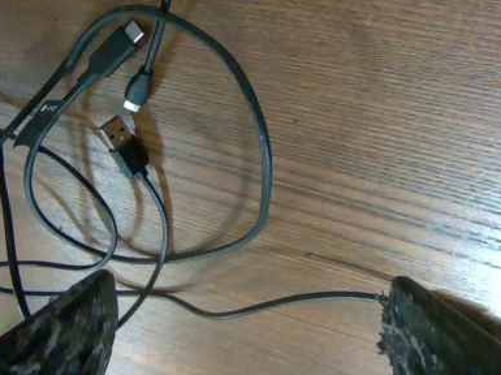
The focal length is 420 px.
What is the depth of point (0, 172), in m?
0.263
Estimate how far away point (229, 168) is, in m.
0.210
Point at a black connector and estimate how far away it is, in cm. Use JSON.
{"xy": [126, 151], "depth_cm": 21.4}
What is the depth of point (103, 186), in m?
0.245
